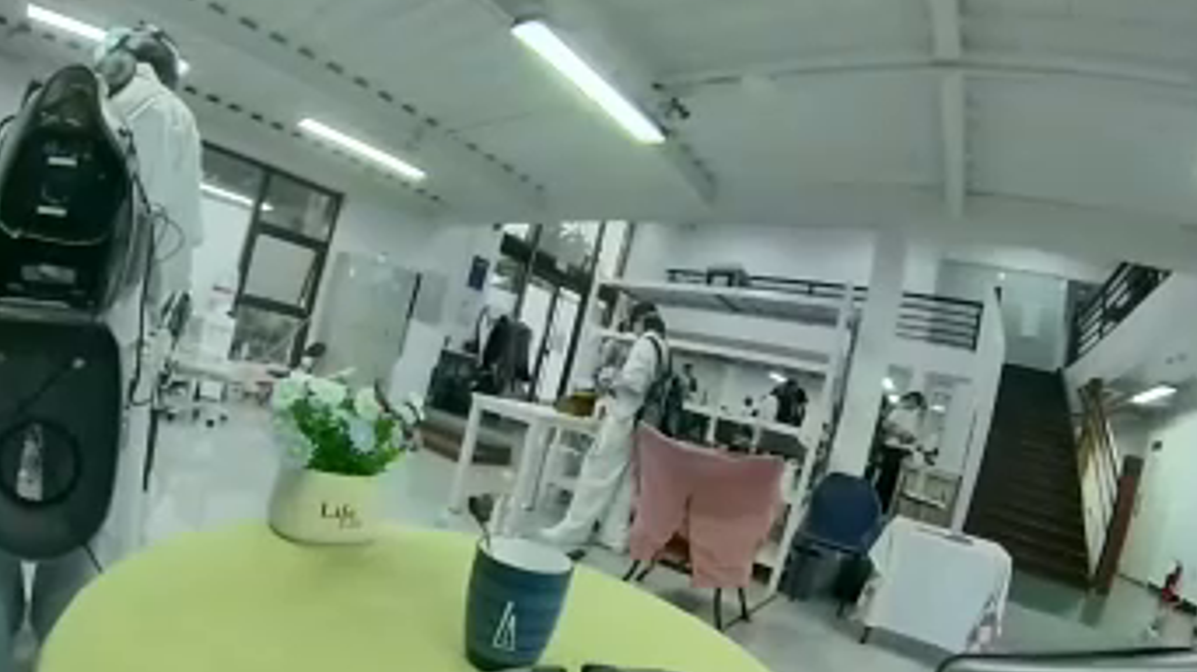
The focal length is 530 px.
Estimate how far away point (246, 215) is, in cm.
435.0
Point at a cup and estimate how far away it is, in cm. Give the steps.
Position in the image: (512, 607)
Edge pixels: (465, 596), (562, 615)
Apparent size = √((562 - 465)² + (615 - 596)²) = 99 px
Real size ≈ 7.5 cm
Depth = focal length · real size / apparent size = 530 · 7.5 / 99 = 40.2 cm
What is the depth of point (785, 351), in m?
3.767
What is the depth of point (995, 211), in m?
3.028
